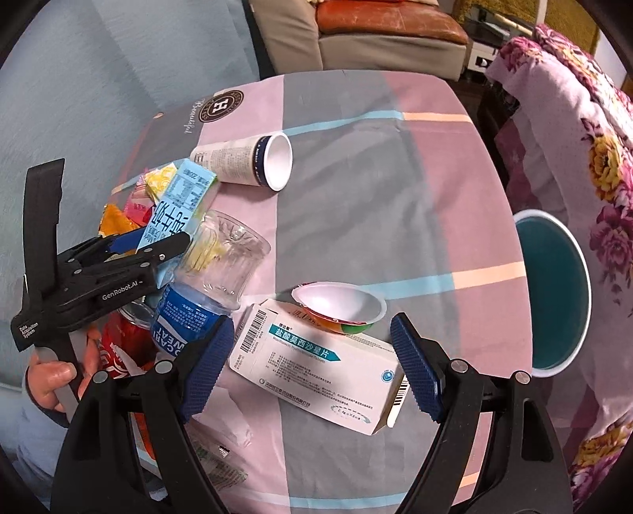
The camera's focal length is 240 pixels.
**Question:** If I'm looking through this camera, how far away is the spot at 357,74?
1. 644 millimeters
2. 299 millimeters
3. 204 millimeters
4. 439 millimeters
**Answer:** 2

**Question:** whether the spot at 219,359 is farther from the viewer than the spot at 373,445
1. No
2. Yes
**Answer:** 1

**Question:** Is the spot at 263,255 nearer to the camera than the spot at 363,80, or the other way round?
1. the spot at 363,80
2. the spot at 263,255
**Answer:** 2

**Question:** I need to know if the spot at 288,448 is closer than 400 millimeters to the camera.
1. No
2. Yes
**Answer:** 2

**Question:** What's the depth to the spot at 317,366?
1. 164 millimeters
2. 83 millimeters
**Answer:** 1

**Question:** What is the direct line distance between the spot at 357,74 and the spot at 317,366?
1. 215 millimeters
2. 393 millimeters
3. 718 millimeters
**Answer:** 2

